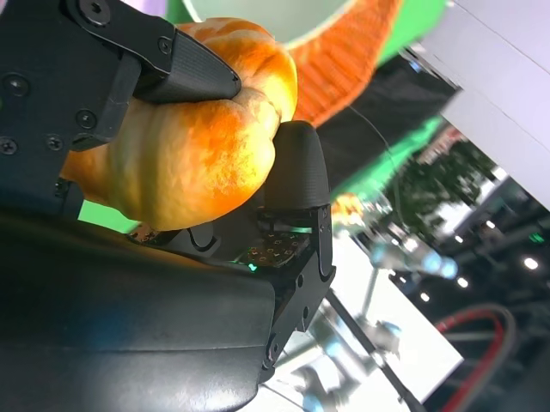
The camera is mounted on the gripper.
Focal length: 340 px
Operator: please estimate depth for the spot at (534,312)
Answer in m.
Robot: approximately 4.02 meters
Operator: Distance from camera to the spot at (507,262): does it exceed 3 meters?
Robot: yes
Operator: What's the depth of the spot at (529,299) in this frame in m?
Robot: approximately 4.19 meters
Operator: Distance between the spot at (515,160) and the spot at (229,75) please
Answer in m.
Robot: approximately 2.95 meters
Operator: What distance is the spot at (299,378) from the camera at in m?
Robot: approximately 1.65 meters
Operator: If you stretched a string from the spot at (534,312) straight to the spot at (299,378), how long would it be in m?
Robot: approximately 3.86 meters
